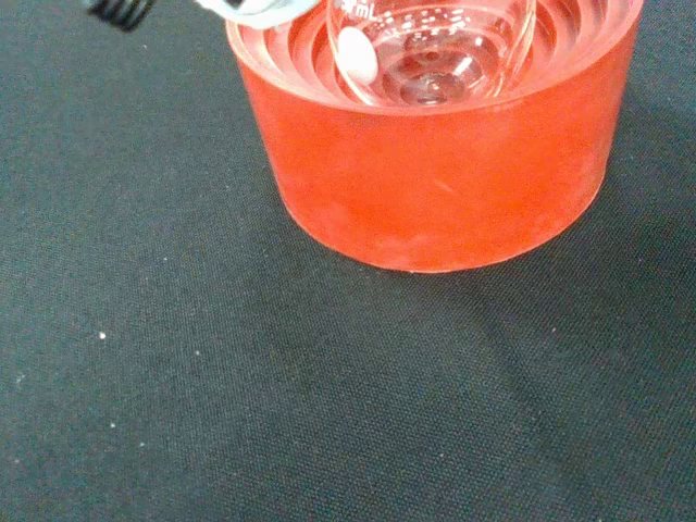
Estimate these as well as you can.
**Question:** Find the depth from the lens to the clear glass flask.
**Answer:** Approx. 0.159 m.

